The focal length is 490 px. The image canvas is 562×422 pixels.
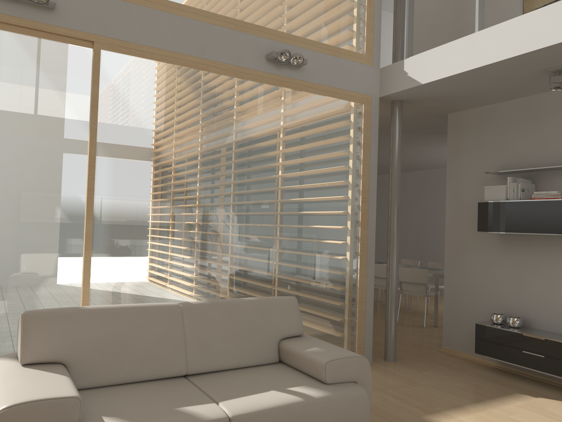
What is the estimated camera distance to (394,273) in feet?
16.4

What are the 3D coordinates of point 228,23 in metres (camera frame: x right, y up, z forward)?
(-0.45, 1.59, 4.12)

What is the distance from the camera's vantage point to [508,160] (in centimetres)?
493

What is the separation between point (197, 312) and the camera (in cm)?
308

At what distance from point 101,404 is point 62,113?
6.77 feet

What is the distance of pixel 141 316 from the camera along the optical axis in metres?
2.89

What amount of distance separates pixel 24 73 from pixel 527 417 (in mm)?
4352

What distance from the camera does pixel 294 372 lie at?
10.1 feet

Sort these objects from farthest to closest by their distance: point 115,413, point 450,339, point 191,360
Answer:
point 450,339 → point 191,360 → point 115,413

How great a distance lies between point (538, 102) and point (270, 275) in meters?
3.06

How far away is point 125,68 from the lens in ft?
12.1

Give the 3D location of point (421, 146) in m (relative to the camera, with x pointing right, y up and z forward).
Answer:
(2.25, 1.03, 7.80)

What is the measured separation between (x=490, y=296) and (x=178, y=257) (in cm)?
324

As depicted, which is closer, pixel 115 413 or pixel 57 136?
pixel 115 413

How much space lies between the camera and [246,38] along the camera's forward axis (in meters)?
4.20

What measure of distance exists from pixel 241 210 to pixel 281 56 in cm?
140

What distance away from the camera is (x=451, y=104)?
17.0 feet

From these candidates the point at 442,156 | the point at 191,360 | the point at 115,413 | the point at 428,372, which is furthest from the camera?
the point at 442,156

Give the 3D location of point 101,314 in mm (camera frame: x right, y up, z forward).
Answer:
(-1027, -590, 2790)

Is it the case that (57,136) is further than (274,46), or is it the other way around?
(274,46)

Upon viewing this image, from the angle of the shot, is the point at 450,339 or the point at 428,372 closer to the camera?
the point at 428,372

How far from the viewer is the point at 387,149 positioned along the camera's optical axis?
8235mm

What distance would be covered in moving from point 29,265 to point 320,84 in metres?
2.91
